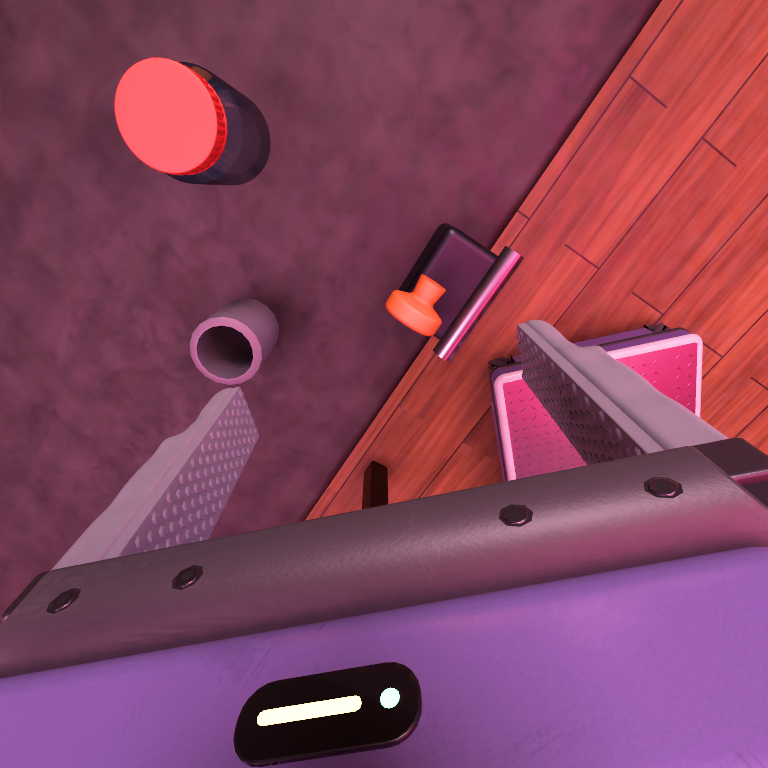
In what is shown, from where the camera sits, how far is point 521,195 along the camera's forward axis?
1.421 feet

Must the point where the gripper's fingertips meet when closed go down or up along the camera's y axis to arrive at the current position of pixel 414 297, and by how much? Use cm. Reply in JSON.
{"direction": "up", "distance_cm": 6.9}

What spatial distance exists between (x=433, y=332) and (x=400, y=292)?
42mm

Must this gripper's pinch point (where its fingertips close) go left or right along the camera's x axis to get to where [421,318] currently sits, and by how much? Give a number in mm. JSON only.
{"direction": "right", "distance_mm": 30}

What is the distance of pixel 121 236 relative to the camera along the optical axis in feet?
1.458

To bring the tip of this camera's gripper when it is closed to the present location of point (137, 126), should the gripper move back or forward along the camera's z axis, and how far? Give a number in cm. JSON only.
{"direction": "forward", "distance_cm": 10.8}

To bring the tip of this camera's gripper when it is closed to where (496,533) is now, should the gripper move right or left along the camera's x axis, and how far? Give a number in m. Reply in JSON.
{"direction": "right", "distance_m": 0.017}

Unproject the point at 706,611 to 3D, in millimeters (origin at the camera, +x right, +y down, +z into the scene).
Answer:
(33, 23, 47)

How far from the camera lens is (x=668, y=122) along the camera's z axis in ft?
3.650

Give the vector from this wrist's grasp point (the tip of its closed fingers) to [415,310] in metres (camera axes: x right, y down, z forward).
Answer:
(0.025, -0.057, 0.173)

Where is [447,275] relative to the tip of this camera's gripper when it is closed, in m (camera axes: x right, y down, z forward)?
(0.056, -0.094, 0.215)

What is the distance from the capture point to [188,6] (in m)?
0.376

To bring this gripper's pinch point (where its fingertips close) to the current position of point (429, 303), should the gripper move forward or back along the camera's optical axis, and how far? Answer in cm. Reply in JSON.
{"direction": "forward", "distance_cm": 18.6}

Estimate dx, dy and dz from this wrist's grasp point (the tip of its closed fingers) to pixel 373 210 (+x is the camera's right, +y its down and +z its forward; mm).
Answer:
(-9, -164, 251)

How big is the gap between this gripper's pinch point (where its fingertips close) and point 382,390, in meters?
0.323

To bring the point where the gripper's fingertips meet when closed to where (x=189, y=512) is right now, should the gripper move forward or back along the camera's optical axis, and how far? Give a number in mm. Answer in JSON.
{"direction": "back", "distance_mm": 56}

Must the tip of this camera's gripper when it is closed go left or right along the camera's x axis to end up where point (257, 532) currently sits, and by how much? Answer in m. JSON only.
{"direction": "left", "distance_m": 0.020}

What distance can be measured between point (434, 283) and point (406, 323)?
0.041m

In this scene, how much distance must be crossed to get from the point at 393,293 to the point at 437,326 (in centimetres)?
4.4

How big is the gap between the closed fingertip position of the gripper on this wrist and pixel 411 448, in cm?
129.3
